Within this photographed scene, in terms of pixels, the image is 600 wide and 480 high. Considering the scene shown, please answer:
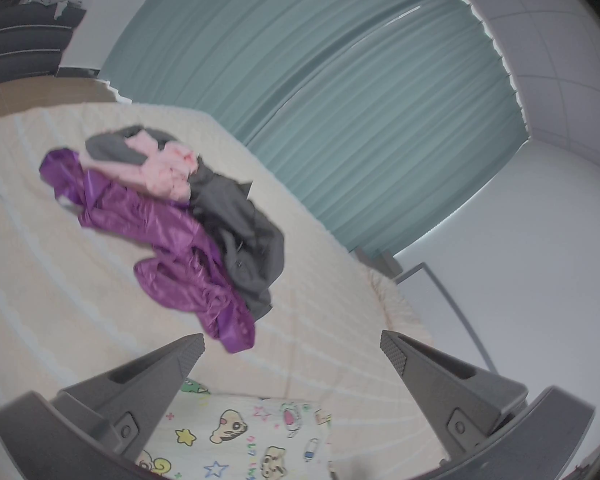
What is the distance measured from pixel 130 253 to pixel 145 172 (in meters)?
0.121

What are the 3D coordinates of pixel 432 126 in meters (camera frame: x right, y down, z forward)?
(1.073, -0.913, 1.191)

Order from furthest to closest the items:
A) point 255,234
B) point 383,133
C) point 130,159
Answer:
point 383,133
point 255,234
point 130,159

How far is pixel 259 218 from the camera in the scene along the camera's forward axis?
321mm

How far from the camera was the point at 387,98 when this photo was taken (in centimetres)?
110.0

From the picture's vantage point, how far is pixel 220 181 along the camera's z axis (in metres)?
0.315

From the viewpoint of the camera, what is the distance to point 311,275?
2.119ft

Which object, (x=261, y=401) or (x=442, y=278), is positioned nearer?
(x=261, y=401)

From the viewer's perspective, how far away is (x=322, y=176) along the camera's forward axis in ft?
4.664

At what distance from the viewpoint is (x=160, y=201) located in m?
0.255

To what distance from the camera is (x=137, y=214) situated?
0.206 meters

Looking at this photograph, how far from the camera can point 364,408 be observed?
380 millimetres

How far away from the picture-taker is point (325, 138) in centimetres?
126.8

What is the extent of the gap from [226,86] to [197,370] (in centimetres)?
155.1

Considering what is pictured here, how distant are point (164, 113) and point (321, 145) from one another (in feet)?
3.411

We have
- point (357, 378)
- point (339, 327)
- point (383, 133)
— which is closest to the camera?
point (357, 378)

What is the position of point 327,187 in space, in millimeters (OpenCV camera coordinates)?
(221, -418, 1467)

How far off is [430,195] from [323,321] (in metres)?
1.654

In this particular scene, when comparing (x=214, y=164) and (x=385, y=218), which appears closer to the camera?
(x=214, y=164)

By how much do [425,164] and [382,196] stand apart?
48.1 centimetres

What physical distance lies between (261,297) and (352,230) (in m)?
1.495

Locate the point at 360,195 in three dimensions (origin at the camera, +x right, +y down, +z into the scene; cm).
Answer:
(50.3, -37.0, 151.2)

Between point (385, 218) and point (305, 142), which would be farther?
point (385, 218)
